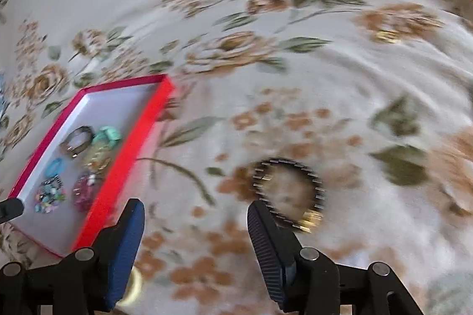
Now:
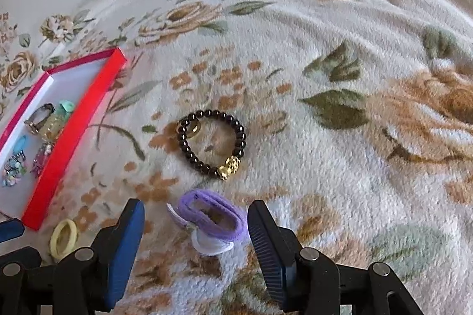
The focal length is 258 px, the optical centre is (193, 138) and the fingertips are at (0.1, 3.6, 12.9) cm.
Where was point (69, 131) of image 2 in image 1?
[118, 163]
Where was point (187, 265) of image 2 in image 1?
out of view
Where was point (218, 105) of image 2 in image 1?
[289, 153]
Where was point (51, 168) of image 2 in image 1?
[100, 203]
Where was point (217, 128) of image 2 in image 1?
[291, 178]
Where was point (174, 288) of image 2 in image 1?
out of view
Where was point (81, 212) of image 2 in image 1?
[143, 257]
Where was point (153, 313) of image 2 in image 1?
out of view
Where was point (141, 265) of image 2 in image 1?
out of view
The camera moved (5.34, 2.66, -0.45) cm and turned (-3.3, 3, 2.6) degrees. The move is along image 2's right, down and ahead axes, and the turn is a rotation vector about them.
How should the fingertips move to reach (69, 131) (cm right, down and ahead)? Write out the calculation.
Same point in image 1: (118, 163)
Lens distortion: too large to triangulate
Depth by eye ~ 29.2 cm
Right of the camera ~ -15.3 cm
Down from the camera ~ -0.9 cm
Offset = (right, down, depth) - fingertips = (-15.3, -0.9, 29.2) - (0.1, 3.6, 12.9) = (-15.4, -4.5, 16.3) cm
Between the fingers? no
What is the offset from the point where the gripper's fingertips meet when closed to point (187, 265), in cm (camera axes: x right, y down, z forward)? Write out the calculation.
Same point in image 1: out of view, so can't triangulate
Depth by eye ~ 14.6 cm
Right of the camera ~ -0.4 cm
Down from the camera ~ 7.9 cm
Offset = (right, down, depth) - fingertips = (-0.4, 7.9, 14.6) - (0.1, 3.6, 12.9) = (-0.5, 4.3, 1.7) cm
Between the fingers? no
